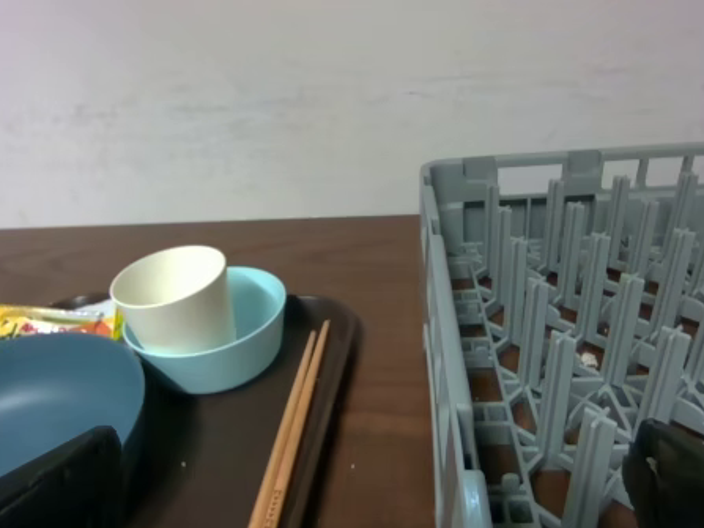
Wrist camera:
Prompt: what's the forward distance to the light-blue bowl at <219, 369> from the fingertips along the gripper's pointing direction
A rough figure will do.
Response: 22 cm

Prompt: Operator check: the black tray at <208, 432> left or right of TCP?
Response: Left

Prompt: What side-to-side motion aligns the claw with the light-blue bowl at <219, 369>? A rough figure will do.
Response: Left: 10 cm

